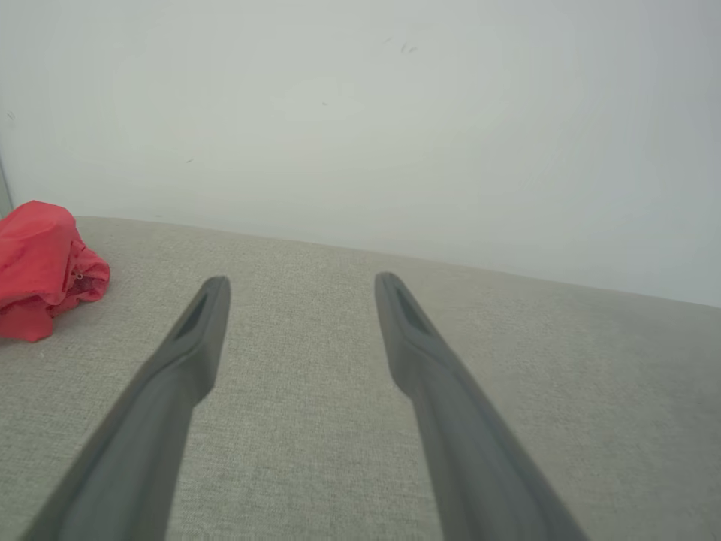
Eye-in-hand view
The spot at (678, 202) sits 0.672 meters from the camera.
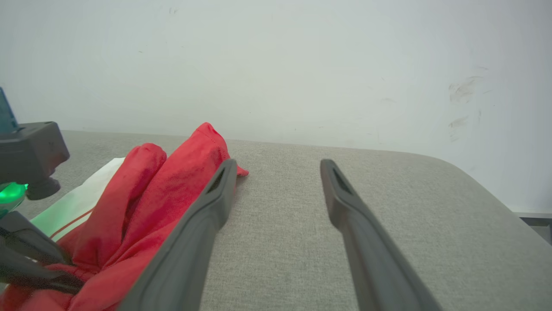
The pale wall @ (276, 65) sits 0.531 meters from the camera.
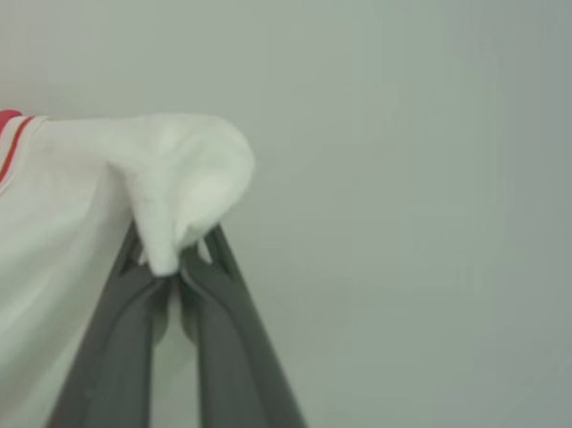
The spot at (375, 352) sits 0.281 meters from the camera.
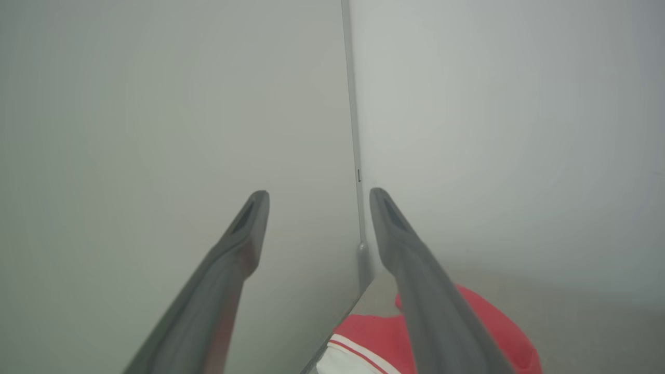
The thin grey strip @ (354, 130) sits 0.655 meters from the camera.
